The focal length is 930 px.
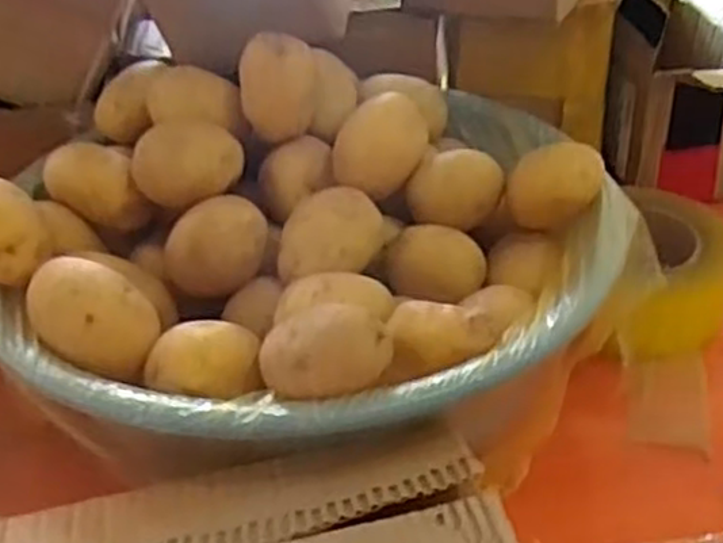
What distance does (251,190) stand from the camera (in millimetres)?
538

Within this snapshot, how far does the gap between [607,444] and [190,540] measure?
235mm

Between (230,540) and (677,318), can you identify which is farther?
(677,318)

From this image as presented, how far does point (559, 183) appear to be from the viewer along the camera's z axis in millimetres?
471

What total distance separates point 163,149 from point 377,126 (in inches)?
4.36

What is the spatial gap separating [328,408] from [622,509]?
17.5 cm

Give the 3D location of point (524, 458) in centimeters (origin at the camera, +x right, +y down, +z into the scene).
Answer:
(8.5, 9.8, 47.8)

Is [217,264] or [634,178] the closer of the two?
[217,264]

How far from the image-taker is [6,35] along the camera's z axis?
1.889 feet

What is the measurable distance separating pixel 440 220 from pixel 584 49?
213 mm

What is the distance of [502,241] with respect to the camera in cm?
51.7

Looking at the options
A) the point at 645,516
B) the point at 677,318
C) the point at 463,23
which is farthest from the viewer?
the point at 463,23

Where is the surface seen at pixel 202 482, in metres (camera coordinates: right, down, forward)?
(-0.067, 0.090, 0.402)

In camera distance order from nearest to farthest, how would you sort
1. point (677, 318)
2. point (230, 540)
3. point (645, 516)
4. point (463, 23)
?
point (230, 540) < point (645, 516) < point (677, 318) < point (463, 23)

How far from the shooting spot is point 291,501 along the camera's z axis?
0.379m

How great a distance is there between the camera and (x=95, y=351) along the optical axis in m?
0.413

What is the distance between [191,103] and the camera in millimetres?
522

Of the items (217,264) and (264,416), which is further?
(217,264)

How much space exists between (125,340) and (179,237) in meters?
0.079

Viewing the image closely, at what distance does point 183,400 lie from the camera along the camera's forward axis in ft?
1.262

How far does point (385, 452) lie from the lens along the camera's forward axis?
15.68 inches

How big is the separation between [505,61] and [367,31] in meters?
0.096

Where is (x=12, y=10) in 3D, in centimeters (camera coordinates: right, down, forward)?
(-20.0, -15.1, 56.7)
